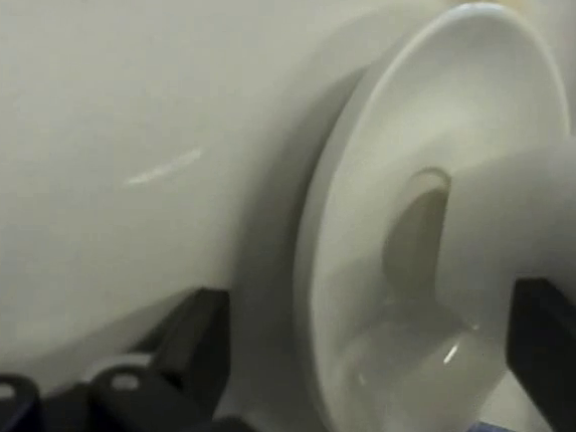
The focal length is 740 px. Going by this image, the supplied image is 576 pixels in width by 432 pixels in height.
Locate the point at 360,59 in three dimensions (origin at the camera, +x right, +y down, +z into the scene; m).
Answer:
(0.017, -0.038, 0.182)

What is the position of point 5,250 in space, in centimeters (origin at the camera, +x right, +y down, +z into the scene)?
(-4.8, 0.6, 12.1)

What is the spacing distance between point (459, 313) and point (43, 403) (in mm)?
116

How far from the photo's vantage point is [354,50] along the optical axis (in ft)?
0.587

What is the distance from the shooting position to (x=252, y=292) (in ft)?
0.559

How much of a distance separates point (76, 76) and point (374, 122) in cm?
7.5

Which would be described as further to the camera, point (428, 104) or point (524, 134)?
point (524, 134)

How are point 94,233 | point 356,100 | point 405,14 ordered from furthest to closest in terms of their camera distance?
point 405,14
point 356,100
point 94,233

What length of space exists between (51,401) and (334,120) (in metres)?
0.095

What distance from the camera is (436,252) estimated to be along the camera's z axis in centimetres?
20.3

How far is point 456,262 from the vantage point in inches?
7.40

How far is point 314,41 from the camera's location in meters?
0.168

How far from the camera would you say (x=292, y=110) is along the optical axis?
0.167 metres

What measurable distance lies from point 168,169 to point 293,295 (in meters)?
0.044

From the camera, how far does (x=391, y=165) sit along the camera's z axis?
183 millimetres

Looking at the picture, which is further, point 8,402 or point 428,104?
point 428,104

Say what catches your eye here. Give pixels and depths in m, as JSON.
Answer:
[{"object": "plate", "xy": [457, 100], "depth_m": 0.194}]

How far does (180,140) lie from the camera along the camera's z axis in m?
0.145
